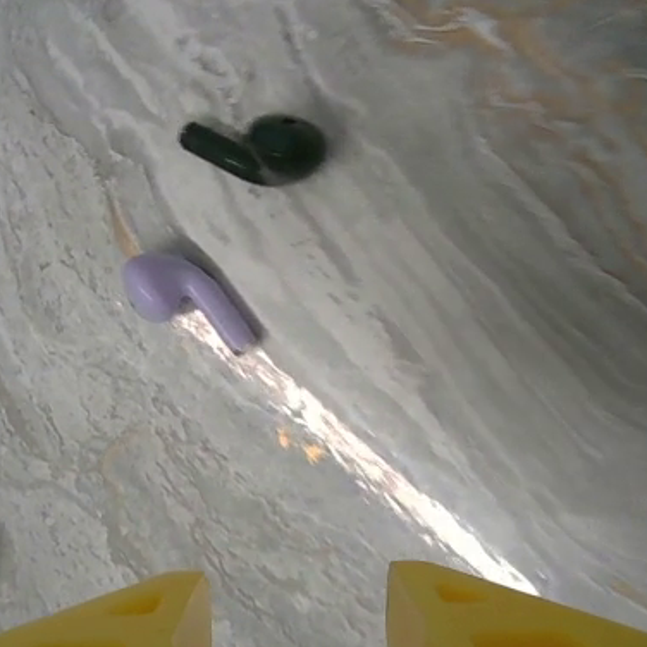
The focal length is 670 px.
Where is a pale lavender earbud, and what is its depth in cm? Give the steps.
Pixel: (159, 281)
Endpoints: (123, 273), (245, 319)
Apparent size = sqrt((245 - 123)**2 + (319 - 273)**2) = 130 px
Physical size ~ 2.8 cm
Depth = focal length * physical size / apparent size = 670 * 2.8 / 130 = 14.4 cm
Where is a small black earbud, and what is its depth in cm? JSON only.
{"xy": [281, 150], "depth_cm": 12.5}
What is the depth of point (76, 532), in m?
0.180
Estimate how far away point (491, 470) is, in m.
0.136
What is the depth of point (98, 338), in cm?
16.4
